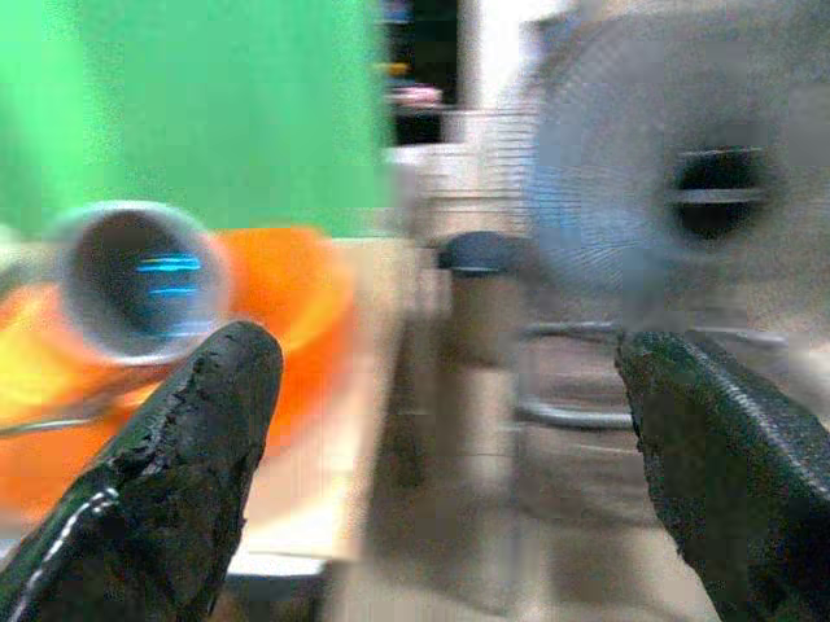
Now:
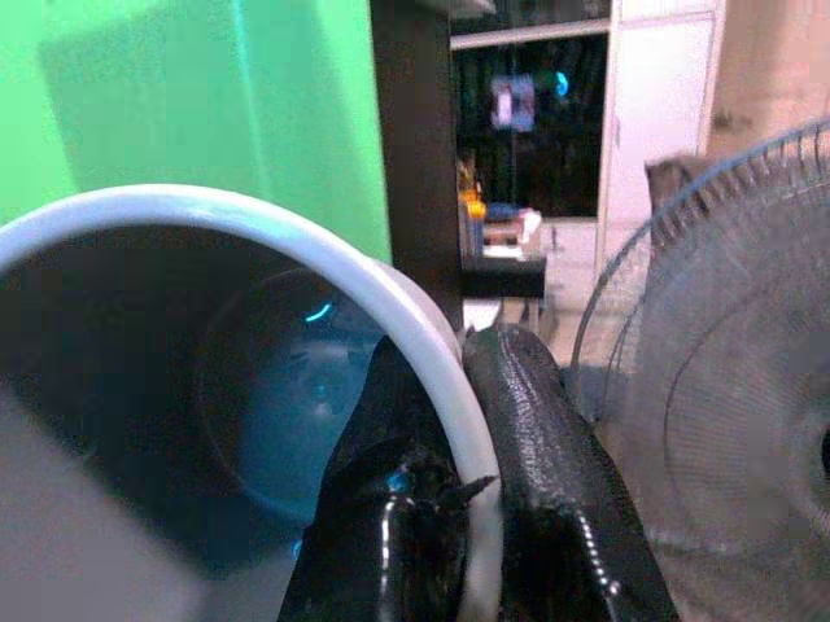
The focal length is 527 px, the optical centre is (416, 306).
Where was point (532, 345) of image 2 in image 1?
on the gripper
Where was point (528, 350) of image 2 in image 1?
on the gripper
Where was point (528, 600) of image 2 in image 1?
on the gripper
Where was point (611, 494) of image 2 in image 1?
on the gripper
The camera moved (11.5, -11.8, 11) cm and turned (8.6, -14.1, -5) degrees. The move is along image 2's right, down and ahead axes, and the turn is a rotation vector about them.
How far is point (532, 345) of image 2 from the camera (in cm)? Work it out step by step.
Same point in image 1: it moves with the camera, so can't triangulate
Depth by eye: about 7.7 cm
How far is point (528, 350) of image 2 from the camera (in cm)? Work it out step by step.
Same point in image 1: it moves with the camera, so can't triangulate
Depth by eye: about 7.5 cm
